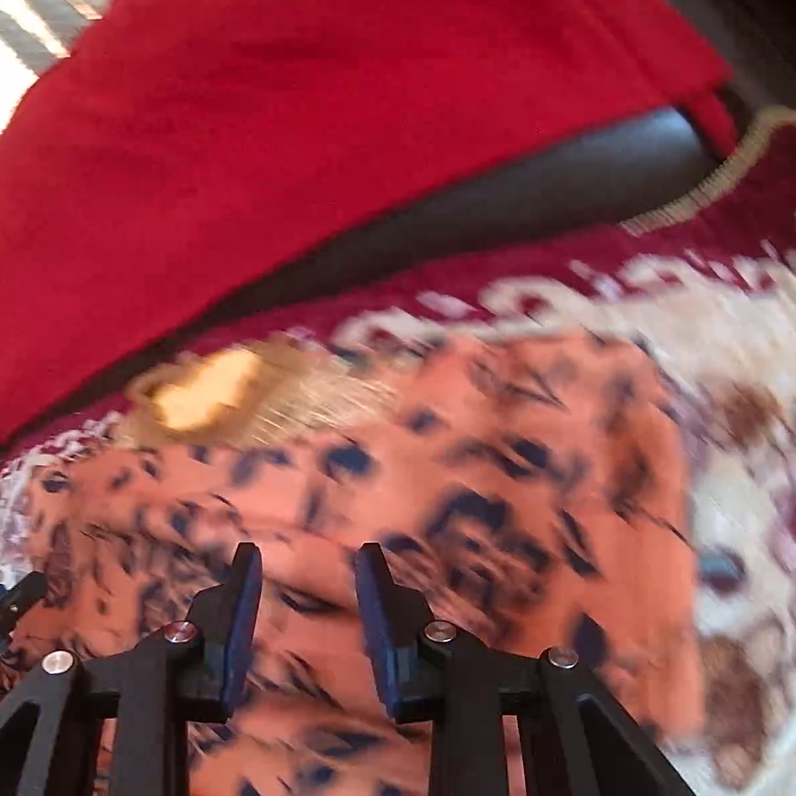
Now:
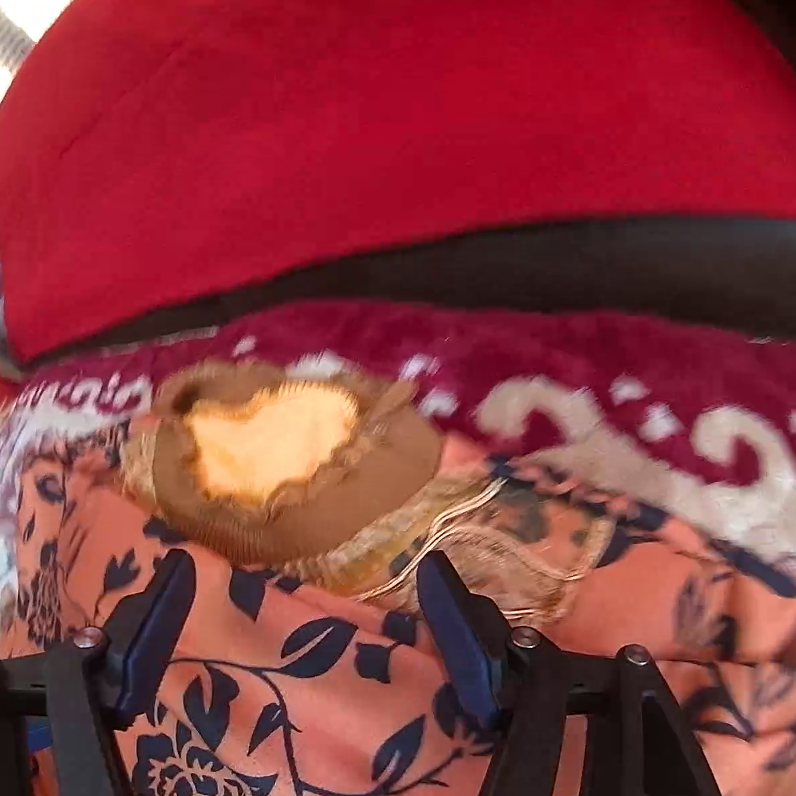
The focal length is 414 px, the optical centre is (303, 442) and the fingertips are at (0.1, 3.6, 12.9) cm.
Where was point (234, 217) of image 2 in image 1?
[162, 278]
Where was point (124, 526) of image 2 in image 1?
[121, 461]
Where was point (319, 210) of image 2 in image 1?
[218, 260]
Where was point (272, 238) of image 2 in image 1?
[190, 288]
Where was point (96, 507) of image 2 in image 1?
[96, 465]
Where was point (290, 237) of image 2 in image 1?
[203, 284]
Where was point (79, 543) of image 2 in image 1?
[87, 501]
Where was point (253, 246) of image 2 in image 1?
[178, 295]
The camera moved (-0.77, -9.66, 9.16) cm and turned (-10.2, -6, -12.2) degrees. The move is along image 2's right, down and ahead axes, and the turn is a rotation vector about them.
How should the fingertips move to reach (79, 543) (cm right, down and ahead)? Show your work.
Match in image 1: (87, 501)
Lens distortion: too large to triangulate
Depth by eye: about 18.4 cm
Right of the camera: about -11.4 cm
Down from the camera: about 5.1 cm
From the fingertips = (right, down, depth) - fingertips = (-11.4, 5.1, 18.4) - (0.1, 3.6, 12.9) = (-11.5, 1.5, 5.5) cm
Between the fingers? no
